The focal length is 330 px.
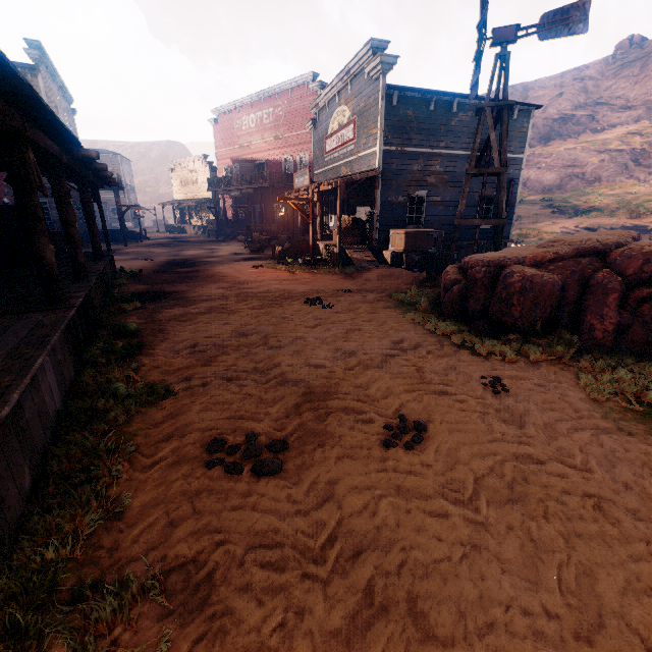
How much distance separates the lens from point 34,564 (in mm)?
2344

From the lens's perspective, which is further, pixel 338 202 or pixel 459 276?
pixel 338 202

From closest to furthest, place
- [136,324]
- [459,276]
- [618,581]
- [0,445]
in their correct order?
[618,581] < [0,445] < [136,324] < [459,276]

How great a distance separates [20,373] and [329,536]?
3.29m

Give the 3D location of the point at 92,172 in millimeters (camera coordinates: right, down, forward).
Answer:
(-6847, -4490, 9547)

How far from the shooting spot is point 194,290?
428 inches

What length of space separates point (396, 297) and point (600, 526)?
7633 mm

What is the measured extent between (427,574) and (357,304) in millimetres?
7307

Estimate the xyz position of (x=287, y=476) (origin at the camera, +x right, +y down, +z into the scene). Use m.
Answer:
(-0.38, 1.49, 3.22)

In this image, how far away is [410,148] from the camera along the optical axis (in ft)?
46.6

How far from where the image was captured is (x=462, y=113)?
14469 millimetres

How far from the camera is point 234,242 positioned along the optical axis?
28.5 meters

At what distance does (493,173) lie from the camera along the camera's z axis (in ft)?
34.2

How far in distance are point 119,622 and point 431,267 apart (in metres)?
13.9

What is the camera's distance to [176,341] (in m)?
6.62

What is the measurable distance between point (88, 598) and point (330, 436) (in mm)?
2365

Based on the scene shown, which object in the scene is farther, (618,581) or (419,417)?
(419,417)

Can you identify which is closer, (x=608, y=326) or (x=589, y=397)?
(x=589, y=397)

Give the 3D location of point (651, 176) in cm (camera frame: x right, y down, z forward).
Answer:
(3691, -1692, 3697)

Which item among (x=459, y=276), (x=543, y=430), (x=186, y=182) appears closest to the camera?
(x=543, y=430)

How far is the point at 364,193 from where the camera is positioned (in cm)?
1559

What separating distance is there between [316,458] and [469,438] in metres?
1.77

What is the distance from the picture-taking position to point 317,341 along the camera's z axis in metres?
6.53
